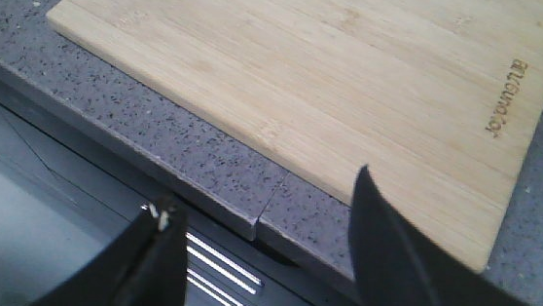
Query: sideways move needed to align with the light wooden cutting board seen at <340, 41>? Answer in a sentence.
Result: Lining my fingers up with the light wooden cutting board takes a sideways move of 0.056 metres right.
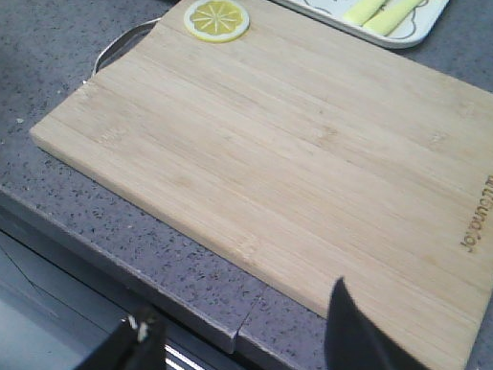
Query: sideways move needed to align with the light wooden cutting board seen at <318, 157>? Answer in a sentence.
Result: Lining my fingers up with the light wooden cutting board takes a sideways move of 0.058 metres right.
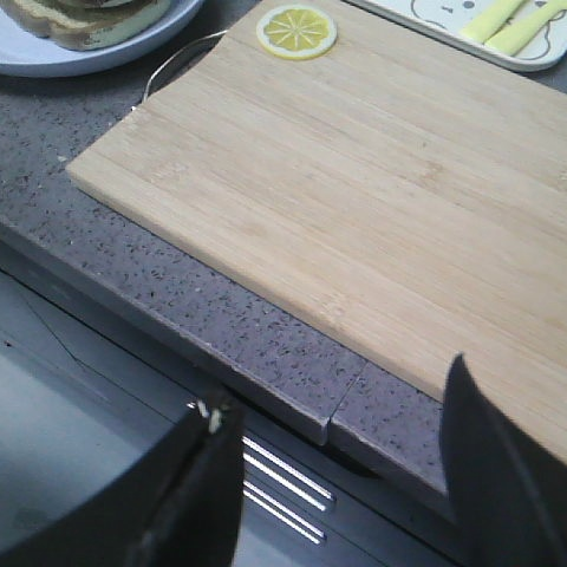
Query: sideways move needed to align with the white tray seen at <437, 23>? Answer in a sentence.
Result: Lining my fingers up with the white tray seen at <437, 23> takes a sideways move of 0.081 metres right.
